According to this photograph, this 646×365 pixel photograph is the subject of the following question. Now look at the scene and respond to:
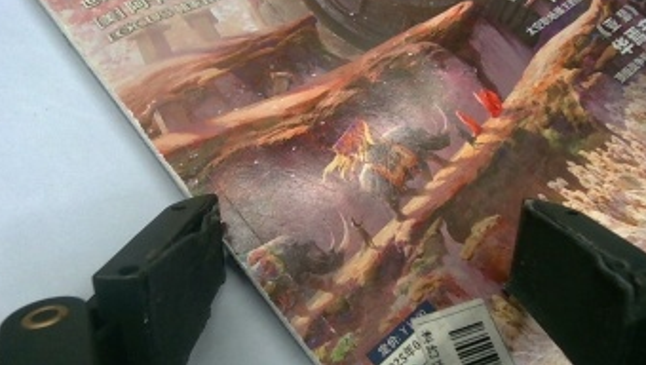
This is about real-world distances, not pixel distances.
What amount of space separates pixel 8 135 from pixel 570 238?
139mm

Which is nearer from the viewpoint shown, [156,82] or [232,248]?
[232,248]

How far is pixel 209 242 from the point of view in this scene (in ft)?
0.266

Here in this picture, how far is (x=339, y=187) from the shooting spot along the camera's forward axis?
0.113 m

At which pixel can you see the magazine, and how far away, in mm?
[382,134], 122 mm

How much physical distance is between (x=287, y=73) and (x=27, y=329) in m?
0.097

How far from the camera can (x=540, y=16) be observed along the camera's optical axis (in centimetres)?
15.4

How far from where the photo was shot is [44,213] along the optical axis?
4.11 inches

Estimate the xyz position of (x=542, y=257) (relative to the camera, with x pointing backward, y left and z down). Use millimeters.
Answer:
(-79, -43, 15)

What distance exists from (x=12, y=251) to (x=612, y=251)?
0.416ft

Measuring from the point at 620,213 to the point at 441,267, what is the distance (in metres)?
0.055

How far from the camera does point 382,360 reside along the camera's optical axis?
9.3 cm

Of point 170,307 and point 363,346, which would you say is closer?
point 170,307

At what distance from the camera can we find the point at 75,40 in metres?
0.128

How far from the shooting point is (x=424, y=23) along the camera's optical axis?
5.78 inches

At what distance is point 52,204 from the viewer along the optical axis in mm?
106

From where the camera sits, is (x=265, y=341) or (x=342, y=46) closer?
(x=265, y=341)

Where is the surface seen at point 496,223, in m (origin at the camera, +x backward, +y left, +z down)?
(-0.100, -0.043, 0.010)
